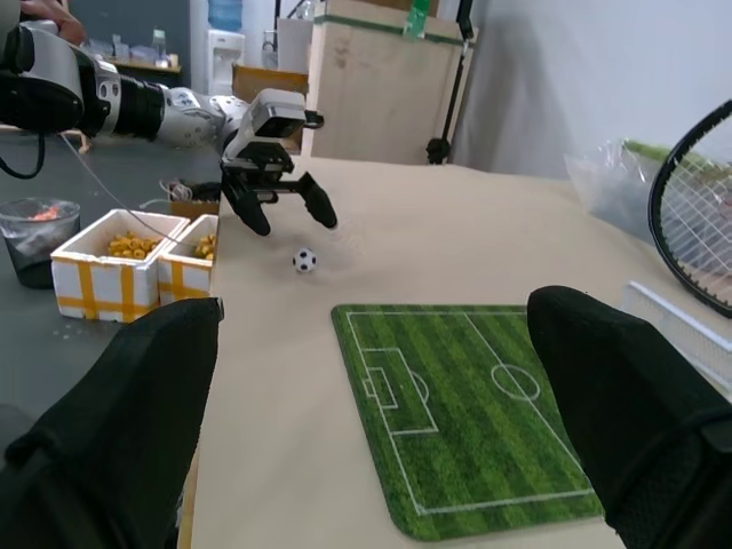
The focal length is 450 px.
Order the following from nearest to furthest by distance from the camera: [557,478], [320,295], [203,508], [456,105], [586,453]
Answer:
[586,453] → [203,508] → [557,478] → [320,295] → [456,105]

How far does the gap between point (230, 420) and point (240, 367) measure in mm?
46

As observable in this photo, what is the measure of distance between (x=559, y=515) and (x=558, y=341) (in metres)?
0.186

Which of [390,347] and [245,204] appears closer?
[390,347]

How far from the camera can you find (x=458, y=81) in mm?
1300

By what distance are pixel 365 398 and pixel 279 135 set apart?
28.0cm

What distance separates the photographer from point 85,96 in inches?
15.31

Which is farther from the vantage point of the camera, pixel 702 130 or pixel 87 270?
pixel 87 270

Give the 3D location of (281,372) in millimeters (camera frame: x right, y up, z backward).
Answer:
(-51, -64, -297)

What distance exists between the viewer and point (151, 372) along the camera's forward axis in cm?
6.8

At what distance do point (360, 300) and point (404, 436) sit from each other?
15.1cm

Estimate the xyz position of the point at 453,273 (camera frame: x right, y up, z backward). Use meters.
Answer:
(0.096, 0.000, -0.465)

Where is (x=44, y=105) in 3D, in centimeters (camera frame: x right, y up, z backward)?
(-24.5, 13.1, -34.8)

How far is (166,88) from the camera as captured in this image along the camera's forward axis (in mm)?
449

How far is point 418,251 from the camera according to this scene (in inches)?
19.83

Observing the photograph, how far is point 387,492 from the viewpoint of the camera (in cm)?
22.5

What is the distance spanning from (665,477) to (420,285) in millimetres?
369

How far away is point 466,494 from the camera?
23.0cm

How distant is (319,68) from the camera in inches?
46.40

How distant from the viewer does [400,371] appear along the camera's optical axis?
1.028ft

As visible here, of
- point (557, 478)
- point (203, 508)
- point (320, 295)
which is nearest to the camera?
point (203, 508)

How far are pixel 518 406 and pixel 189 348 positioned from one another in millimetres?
264
